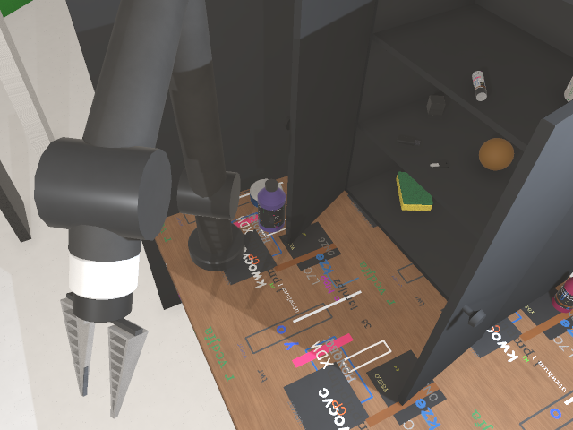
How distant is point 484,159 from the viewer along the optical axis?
3.289 ft

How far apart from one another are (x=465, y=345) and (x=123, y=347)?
673 mm

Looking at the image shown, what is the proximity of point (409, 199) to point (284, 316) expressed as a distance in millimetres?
445

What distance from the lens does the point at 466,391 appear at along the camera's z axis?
95.2 cm

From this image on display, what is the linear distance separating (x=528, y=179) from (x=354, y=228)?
0.74 metres

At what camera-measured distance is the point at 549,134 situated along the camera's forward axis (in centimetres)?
44.0

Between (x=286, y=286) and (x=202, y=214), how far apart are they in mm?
255

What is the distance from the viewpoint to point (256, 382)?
953 mm

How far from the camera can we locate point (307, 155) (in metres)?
1.01

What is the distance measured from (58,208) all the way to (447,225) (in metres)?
0.96

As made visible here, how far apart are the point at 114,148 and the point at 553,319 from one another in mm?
984

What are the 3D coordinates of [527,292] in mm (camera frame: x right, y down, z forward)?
(491, 158, 1003)

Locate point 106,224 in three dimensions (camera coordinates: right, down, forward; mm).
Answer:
(-183, 10, 495)

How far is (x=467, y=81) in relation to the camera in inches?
33.98

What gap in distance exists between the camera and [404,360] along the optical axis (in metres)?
0.99

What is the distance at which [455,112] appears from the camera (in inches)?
45.77

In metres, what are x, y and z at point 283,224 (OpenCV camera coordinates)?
(-0.008, 0.023, 1.208)

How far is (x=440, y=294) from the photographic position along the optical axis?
1.10 m
